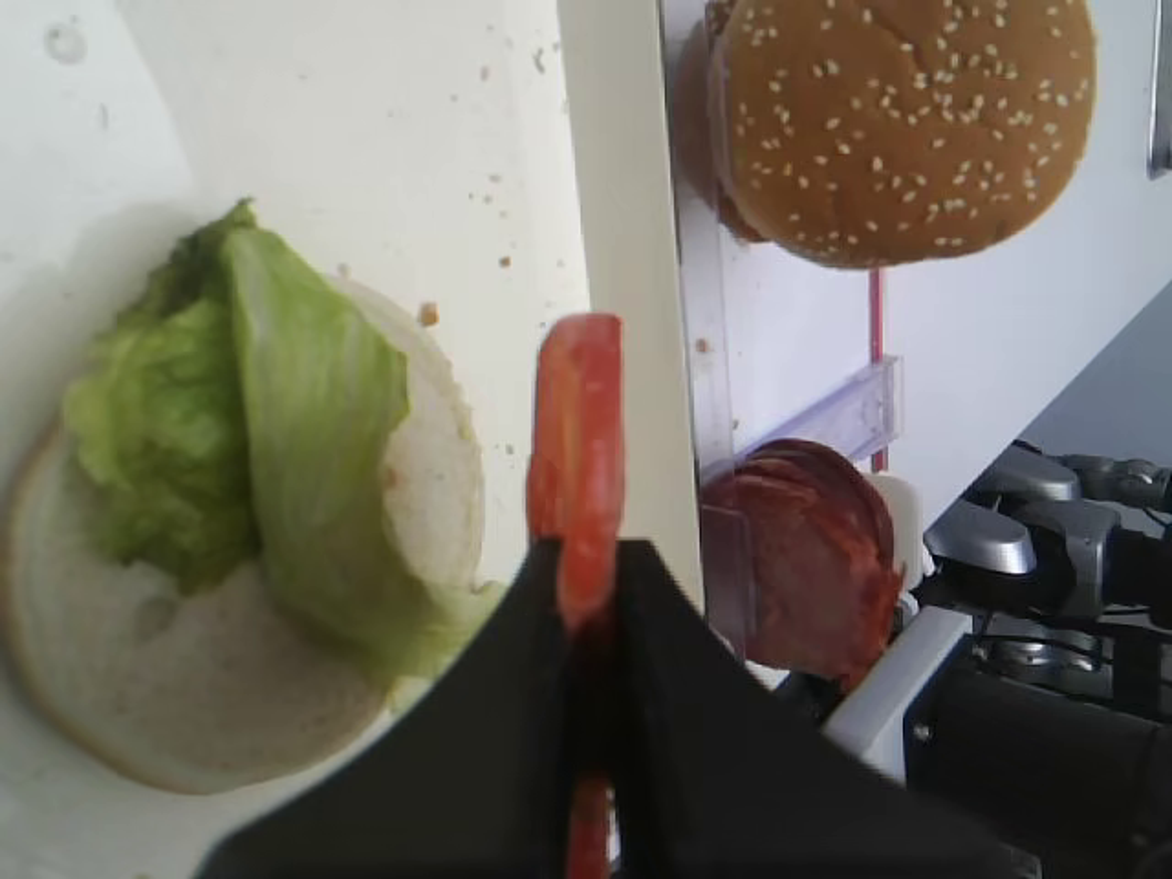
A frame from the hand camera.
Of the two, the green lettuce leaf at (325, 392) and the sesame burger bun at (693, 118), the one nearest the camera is the green lettuce leaf.
